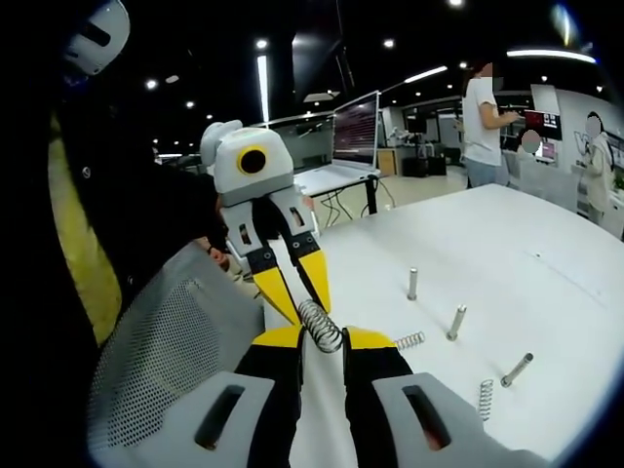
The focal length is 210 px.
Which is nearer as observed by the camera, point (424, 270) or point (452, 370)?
point (452, 370)

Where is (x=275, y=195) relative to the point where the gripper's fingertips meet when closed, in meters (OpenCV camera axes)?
(-0.047, -0.104, 0.073)

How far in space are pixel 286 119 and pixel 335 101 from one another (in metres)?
1.463

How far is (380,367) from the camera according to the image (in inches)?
2.63

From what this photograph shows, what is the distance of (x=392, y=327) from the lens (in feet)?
0.863

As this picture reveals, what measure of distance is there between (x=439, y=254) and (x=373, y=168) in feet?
0.961

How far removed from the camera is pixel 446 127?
4.081 metres

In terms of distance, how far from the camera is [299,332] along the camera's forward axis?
0.324 ft

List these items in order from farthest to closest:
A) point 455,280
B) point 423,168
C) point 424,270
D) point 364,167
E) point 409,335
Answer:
1. point 423,168
2. point 364,167
3. point 424,270
4. point 455,280
5. point 409,335

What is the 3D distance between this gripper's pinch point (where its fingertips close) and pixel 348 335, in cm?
3.3

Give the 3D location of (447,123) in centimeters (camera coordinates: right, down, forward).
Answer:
(334.8, -300.8, 401.7)

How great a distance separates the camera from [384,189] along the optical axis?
3.573m

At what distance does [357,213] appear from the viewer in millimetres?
2719

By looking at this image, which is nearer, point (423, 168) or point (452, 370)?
point (452, 370)

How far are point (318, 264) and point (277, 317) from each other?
0.216 m

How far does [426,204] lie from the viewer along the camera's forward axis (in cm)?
68.1

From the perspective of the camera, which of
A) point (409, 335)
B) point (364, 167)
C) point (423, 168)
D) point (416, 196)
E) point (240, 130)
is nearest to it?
point (240, 130)

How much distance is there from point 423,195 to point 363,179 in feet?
9.502

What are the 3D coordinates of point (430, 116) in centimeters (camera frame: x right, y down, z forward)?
(297.0, -324.7, 421.5)

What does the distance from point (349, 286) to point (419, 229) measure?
0.930 ft

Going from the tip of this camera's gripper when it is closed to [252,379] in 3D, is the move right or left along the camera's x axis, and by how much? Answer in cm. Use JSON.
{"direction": "left", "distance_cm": 2.7}

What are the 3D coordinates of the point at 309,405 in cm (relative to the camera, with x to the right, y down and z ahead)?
(-1.1, 19.0, 17.9)

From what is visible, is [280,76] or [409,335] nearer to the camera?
[409,335]

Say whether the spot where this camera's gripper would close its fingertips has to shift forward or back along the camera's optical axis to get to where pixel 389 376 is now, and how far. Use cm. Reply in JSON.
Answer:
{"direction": "back", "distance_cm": 6.6}

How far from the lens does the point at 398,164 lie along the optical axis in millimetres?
4330

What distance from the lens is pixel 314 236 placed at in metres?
0.176

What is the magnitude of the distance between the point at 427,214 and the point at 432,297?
389 mm
